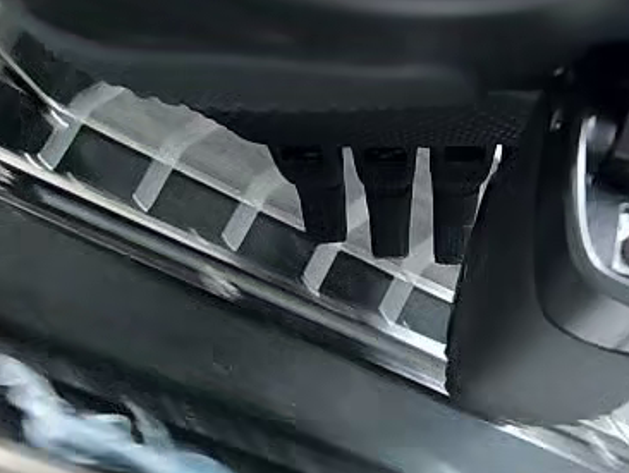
* **the spot at 31,2 z distance from camera:** 2.4 inches
* **estimated depth of the spot at 566,405:** 2.9 inches
* **farther item, the spot at 31,327 vs the spot at 475,257:** the spot at 31,327
* **the spot at 494,387 depth value:** 3.1 inches
* **the spot at 519,169 camera range:** 2.5 inches
* **the spot at 504,279 camera depth:** 2.6 inches
* **est. distance the spot at 494,387 to the spot at 475,257:** 0.8 inches
* **3D dist the spot at 31,2 to the spot at 504,279:** 2.4 inches
